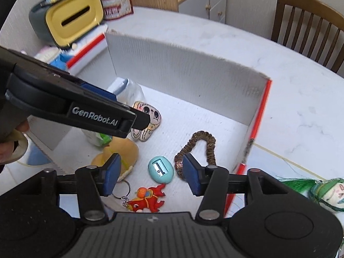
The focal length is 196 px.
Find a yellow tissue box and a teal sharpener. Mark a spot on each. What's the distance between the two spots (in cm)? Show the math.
Yellow tissue box: at (75, 14), depth ≈ 45.4 cm
Teal sharpener: at (162, 168), depth ≈ 24.9 cm
Offset across the image ≈ 40.1 cm
Depth offset = 45.4 − 24.9 = 20.5 cm
Total distance = √(offset across the image² + depth offset²) = √(40.1² + 20.5²) = 45.0 cm
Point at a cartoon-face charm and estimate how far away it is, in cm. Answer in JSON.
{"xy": [156, 120], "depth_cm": 29.4}
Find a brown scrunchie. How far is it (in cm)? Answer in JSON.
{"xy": [195, 145], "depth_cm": 28.2}
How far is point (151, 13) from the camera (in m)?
0.56
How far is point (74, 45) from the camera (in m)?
0.49
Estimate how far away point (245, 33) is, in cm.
44.2
